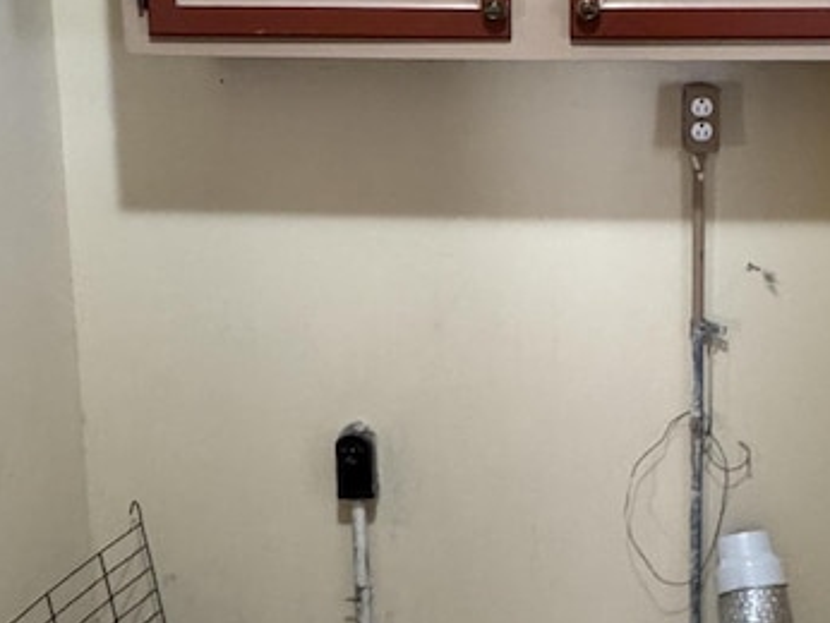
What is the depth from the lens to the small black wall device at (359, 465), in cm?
164.5
